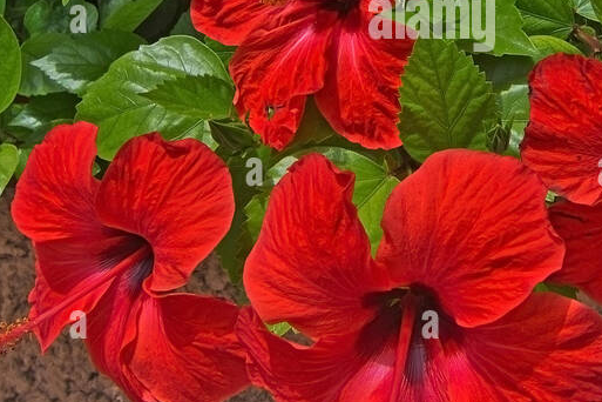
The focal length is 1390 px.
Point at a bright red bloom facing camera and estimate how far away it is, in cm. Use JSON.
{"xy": [426, 341], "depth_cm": 45.7}
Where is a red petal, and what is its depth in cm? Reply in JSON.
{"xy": [66, 228], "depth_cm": 49.7}
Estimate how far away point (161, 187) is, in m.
0.479
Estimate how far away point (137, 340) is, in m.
0.485
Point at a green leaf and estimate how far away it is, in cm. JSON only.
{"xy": [157, 92], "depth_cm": 50.8}
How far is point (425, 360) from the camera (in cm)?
45.5
